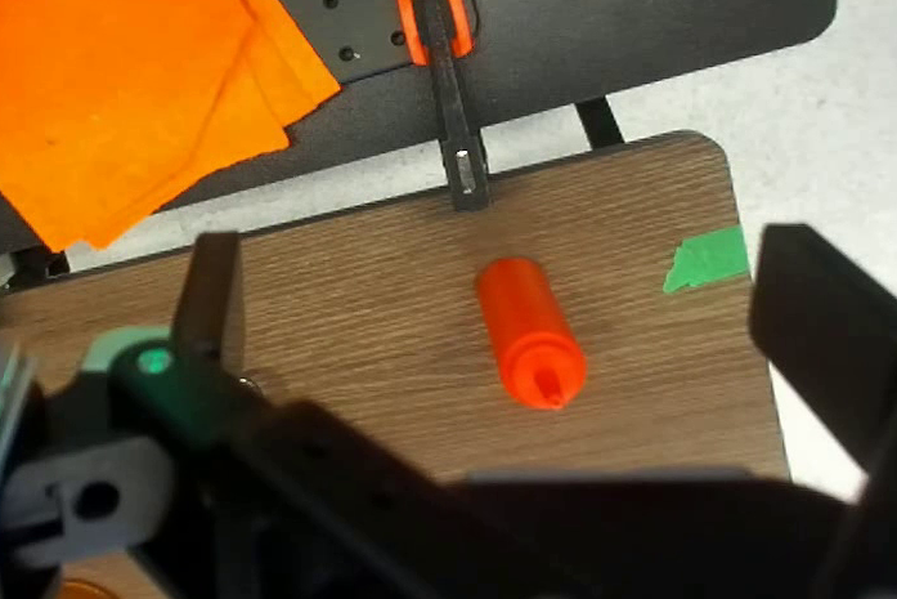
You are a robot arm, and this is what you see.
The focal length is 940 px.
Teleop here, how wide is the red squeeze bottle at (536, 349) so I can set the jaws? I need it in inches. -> 1.3 in
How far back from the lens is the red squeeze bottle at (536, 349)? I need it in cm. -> 38.1 cm
